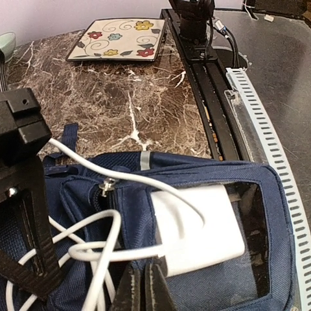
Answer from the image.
| camera range to point (91, 52) | 46.3 cm. |
| depth reading for the black rail near (208, 97) | 38.7 cm. |
| the white charger brick near (198, 226) depth value | 11.7 cm. |
